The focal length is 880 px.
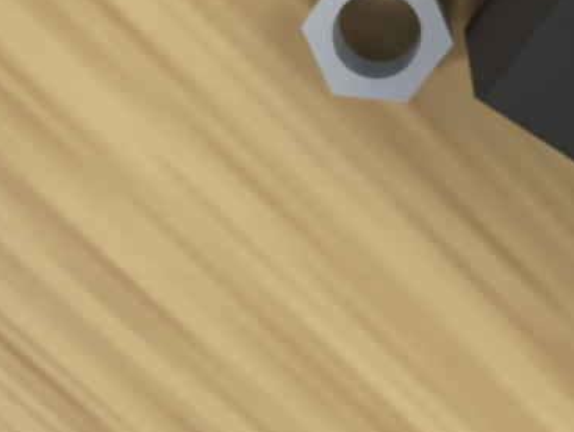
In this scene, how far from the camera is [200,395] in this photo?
0.14m

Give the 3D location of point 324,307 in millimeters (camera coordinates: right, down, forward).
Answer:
(6, 14, 132)

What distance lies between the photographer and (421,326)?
0.431 feet

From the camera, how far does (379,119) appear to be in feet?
0.39

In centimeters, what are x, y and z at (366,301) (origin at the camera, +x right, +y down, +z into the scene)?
(1.2, 1.3, 13.1)

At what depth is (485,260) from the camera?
12.5cm

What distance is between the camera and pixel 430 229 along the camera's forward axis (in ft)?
0.41

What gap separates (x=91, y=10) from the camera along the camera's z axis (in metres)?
0.12

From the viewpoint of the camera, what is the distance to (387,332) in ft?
0.43

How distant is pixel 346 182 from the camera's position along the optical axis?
0.12 meters
